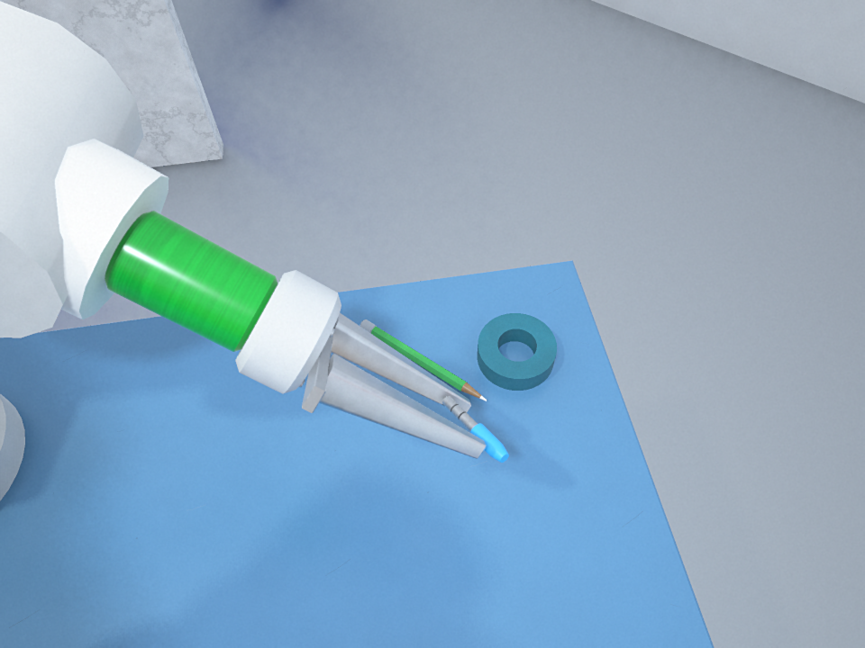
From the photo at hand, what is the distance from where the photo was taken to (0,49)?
0.290 metres

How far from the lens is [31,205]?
0.896ft

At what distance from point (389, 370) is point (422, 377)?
0.020m

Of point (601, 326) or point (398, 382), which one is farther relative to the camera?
point (601, 326)

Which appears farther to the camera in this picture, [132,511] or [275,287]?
[132,511]

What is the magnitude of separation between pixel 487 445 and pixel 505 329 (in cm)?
18.7

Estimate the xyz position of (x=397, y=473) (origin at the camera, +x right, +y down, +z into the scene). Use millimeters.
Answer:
(-26, 113, 493)

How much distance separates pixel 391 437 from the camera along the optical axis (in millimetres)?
510

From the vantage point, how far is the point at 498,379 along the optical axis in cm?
52.4

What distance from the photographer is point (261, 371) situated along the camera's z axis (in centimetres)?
33.1

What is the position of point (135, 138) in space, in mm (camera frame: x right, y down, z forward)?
(-161, -101, 353)

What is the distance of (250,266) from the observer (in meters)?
0.338

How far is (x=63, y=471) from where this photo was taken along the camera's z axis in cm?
50.0

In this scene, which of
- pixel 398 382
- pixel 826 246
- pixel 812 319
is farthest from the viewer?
pixel 826 246

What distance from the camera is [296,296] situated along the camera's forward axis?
329mm

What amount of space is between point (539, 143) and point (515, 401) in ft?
5.504

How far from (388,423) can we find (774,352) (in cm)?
152.9
